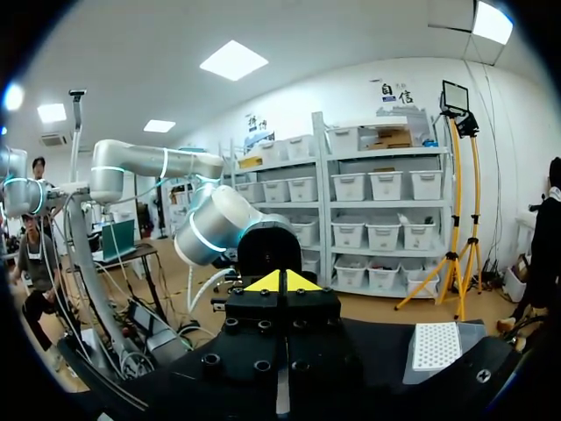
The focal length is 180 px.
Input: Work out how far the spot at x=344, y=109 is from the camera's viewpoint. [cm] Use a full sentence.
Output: In this image, the depth of the spot at x=344, y=109 is roughly 187.8cm.
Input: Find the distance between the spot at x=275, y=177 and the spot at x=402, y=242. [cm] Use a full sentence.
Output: The distance separating the spot at x=275, y=177 and the spot at x=402, y=242 is roughly 168.5cm.
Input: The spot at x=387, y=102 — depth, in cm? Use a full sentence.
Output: The spot at x=387, y=102 lies at roughly 158.1cm from the camera.
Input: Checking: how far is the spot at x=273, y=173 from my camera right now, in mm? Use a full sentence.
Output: In camera coordinates, the spot at x=273, y=173 has a depth of 2401mm.
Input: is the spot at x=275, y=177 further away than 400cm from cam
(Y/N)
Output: N
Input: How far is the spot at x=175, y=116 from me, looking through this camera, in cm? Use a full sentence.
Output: From the viewpoint of this photo, the spot at x=175, y=116 is 282.1cm away.
